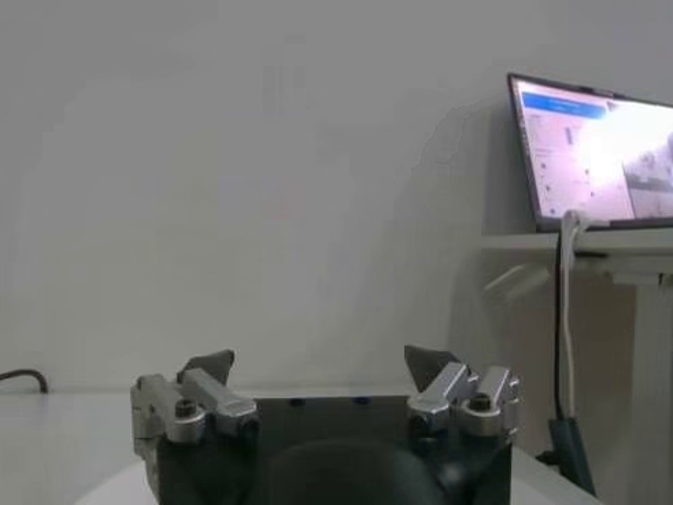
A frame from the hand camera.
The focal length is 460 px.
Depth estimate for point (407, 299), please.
The camera is 69.2 centimetres from point (407, 299).

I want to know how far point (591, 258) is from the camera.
Roughly 59.9 centimetres from the viewpoint.

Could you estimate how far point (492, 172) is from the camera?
It's 74.2 centimetres away.

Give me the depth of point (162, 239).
Point (162, 239) sits about 58.3 centimetres away.

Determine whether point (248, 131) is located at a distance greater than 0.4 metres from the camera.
yes

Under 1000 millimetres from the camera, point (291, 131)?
yes

